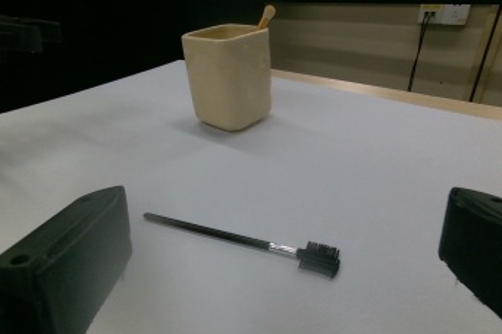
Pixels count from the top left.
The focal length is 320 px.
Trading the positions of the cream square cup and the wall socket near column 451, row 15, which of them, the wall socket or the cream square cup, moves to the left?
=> The wall socket.
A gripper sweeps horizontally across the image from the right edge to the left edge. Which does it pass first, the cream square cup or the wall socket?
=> The wall socket.
